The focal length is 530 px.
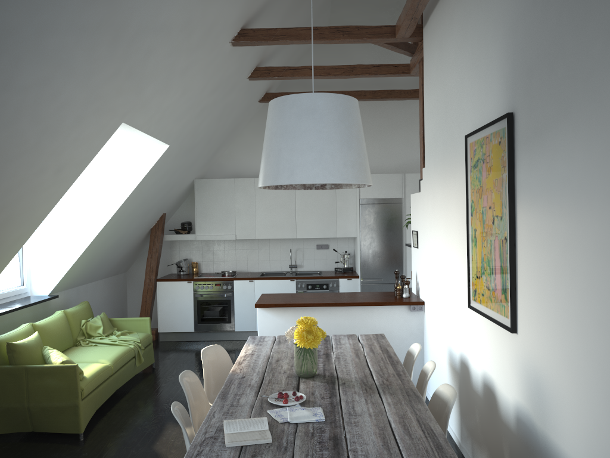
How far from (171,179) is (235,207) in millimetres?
1265

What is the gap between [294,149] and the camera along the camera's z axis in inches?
114

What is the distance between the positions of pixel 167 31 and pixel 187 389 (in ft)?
8.45

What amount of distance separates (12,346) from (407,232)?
16.7 ft

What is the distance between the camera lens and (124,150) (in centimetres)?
584

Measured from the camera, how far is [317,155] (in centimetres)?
288

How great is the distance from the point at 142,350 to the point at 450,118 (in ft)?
13.3

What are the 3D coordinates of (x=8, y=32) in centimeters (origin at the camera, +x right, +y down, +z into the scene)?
(-145, -96, 258)

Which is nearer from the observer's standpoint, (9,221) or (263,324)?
(9,221)

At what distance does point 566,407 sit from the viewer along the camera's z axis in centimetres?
229

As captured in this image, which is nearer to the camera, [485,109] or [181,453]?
[485,109]

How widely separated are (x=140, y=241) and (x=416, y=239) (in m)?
4.19

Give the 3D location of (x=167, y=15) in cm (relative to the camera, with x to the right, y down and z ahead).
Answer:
(-98, -153, 379)

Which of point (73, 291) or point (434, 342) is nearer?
point (434, 342)

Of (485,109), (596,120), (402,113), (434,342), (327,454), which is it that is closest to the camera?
(596,120)

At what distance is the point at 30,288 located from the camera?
589 centimetres

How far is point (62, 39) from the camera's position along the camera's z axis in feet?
9.74

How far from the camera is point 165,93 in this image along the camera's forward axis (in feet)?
15.5

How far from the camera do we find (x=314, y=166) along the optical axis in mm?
2873

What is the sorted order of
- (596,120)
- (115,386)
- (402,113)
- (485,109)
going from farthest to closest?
1. (402,113)
2. (115,386)
3. (485,109)
4. (596,120)

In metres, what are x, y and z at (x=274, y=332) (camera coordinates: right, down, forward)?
(-0.31, 1.04, 5.30)

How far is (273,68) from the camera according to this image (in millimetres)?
6485

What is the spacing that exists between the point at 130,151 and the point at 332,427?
4332mm
